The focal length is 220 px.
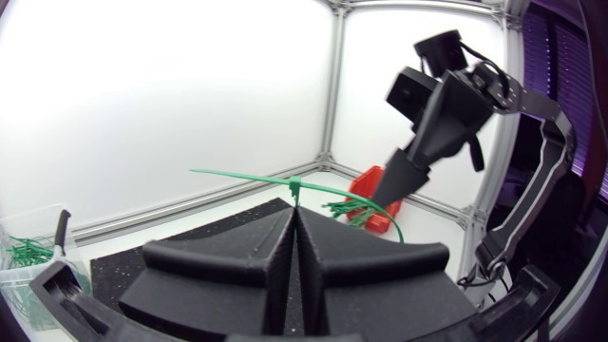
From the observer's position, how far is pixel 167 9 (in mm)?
385

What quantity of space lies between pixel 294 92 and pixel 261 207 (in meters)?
0.440

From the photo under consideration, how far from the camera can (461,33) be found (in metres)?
0.489

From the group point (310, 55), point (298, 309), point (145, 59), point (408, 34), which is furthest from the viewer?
point (310, 55)

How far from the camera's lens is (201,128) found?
1.896 ft

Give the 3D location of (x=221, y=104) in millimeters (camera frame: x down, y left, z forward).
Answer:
(-151, 217, 602)

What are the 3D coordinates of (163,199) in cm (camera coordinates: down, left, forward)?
(13.2, 38.4, 53.9)

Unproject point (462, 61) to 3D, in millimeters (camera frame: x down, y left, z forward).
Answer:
(-103, -183, 167)

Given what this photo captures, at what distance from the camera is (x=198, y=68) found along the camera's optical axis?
0.513m

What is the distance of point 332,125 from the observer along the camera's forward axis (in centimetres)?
95.1

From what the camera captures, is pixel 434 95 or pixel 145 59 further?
pixel 145 59

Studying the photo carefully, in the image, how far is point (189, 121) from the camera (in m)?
0.544

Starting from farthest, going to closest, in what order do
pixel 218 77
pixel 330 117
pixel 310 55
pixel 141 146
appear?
pixel 330 117 > pixel 310 55 > pixel 218 77 > pixel 141 146

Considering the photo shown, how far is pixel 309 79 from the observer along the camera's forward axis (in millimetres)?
830

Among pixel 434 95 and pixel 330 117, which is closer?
pixel 434 95

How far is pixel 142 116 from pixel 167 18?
0.857ft

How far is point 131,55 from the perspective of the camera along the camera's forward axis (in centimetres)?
36.8

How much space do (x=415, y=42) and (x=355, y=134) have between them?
1.511 ft

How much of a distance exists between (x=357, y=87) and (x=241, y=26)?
522 mm

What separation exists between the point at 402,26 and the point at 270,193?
0.805m

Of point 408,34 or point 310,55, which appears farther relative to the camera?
point 310,55

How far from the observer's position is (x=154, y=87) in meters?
0.443

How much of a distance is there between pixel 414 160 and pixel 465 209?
717 mm
